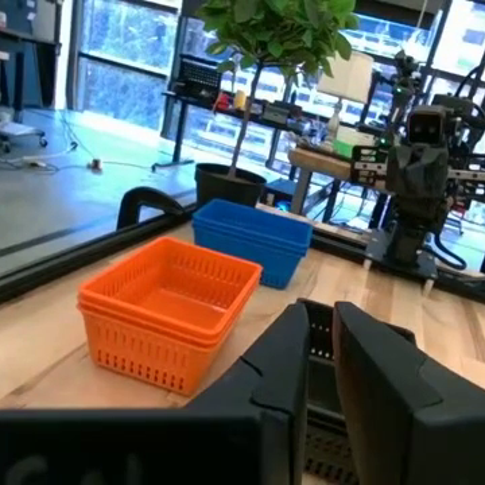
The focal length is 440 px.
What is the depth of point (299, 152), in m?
2.092
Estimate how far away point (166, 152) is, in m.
5.037
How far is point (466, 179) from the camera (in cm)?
57.4
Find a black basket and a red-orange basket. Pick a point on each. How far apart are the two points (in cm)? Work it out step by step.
Black basket: at (326, 451), depth ~ 28.3 cm
Red-orange basket: at (183, 302), depth ~ 45.6 cm
Offset in the image plane ~ 15.1 cm
Depth offset = 45.6 - 28.3 = 17.3 cm
Distance = sqrt(offset in the image plane**2 + depth offset**2) = sqrt(15.1**2 + 17.3**2) = 23.0 cm
